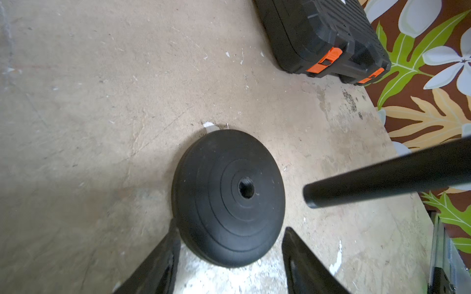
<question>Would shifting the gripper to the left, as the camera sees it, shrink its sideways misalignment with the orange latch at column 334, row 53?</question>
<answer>no</answer>
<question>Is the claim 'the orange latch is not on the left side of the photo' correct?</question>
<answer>yes</answer>
